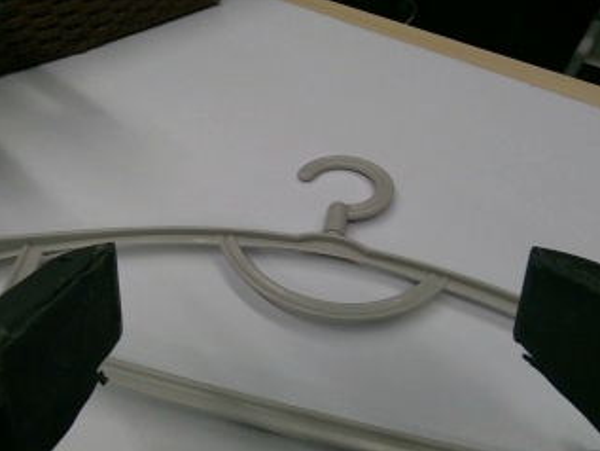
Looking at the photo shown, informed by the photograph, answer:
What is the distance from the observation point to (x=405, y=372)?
0.635ft

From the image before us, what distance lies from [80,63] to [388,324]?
36.9cm

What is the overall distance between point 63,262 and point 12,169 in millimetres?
259

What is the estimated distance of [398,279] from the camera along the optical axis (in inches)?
9.06

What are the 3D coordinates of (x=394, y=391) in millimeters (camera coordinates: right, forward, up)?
(42, 187, -74)

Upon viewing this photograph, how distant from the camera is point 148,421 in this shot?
17.1 centimetres

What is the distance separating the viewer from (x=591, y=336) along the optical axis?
75mm

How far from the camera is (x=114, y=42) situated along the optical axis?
1.358 ft

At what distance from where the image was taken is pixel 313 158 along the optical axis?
0.30 m

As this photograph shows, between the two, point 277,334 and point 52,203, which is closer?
point 277,334

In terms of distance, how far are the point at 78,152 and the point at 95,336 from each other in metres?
0.26

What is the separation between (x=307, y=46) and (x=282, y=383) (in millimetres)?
354

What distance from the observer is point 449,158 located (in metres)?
0.31

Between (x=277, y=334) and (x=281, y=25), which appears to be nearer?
(x=277, y=334)

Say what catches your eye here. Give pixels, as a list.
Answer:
- hanger (320, 258)

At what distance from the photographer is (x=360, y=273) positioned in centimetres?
23.1

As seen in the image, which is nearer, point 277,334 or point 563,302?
point 563,302

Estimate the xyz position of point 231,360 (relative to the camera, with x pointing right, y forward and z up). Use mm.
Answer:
(-32, 192, -64)
